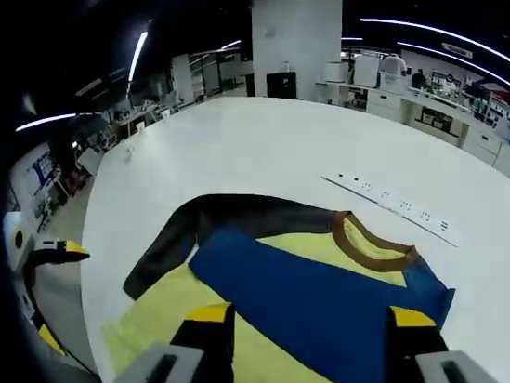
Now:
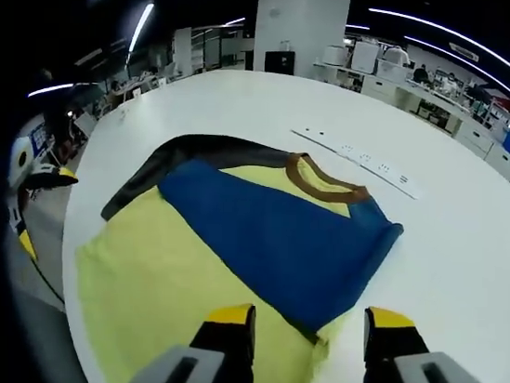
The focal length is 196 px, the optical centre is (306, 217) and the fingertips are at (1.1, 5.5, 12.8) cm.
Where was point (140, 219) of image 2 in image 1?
[175, 302]
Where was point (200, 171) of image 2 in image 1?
[235, 244]
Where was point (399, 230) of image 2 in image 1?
[453, 293]
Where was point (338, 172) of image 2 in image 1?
[383, 229]
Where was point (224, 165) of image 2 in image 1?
[260, 233]
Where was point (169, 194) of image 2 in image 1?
[205, 276]
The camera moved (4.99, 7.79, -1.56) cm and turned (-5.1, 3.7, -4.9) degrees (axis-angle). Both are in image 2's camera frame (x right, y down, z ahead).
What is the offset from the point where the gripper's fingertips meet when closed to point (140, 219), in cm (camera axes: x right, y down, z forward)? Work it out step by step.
In image 1: (175, 302)
Lens distortion: too large to triangulate
Depth by eye ≈ 20.5 cm
Right of the camera ≈ -23.6 cm
Down from the camera ≈ 0.4 cm
Offset = (right, down, depth) − fingertips = (-23.6, 0.4, 20.5) − (1.1, 5.5, 12.8) = (-24.7, -5.1, 7.7) cm
Is that point where the fingertips would close? no
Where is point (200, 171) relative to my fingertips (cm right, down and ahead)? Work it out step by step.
In image 1: (235, 244)
Lens distortion: too large to triangulate
Depth by eye ≈ 27.1 cm
Right of the camera ≈ -16.8 cm
Down from the camera ≈ -7.2 cm
Offset = (right, down, depth) − fingertips = (-16.8, -7.2, 27.1) − (1.1, 5.5, 12.8) = (-17.9, -12.7, 14.3) cm
Is that point where the fingertips would close? no
